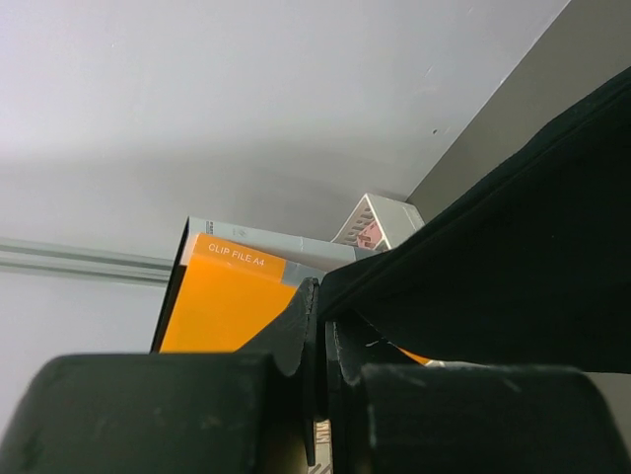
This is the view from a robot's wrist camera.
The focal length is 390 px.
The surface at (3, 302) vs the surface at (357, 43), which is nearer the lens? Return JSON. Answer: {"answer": "surface at (357, 43)"}
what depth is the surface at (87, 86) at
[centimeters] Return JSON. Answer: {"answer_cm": 37.5}
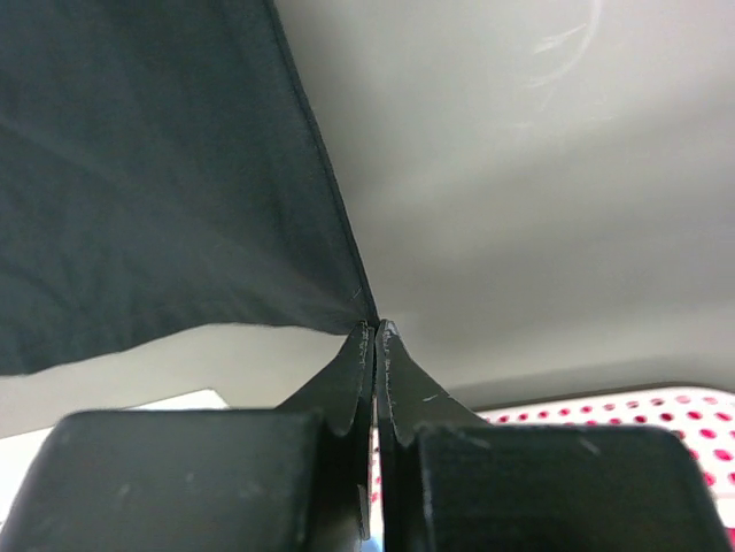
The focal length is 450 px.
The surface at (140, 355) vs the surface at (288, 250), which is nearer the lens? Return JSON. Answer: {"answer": "surface at (288, 250)"}
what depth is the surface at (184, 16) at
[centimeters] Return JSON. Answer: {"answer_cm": 17.3}
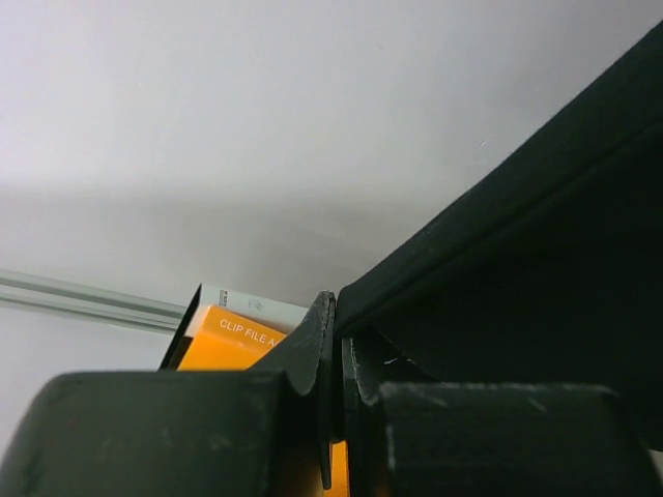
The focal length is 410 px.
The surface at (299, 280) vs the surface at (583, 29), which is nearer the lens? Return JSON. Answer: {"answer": "surface at (583, 29)"}
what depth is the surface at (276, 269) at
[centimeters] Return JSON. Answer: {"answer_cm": 52.5}
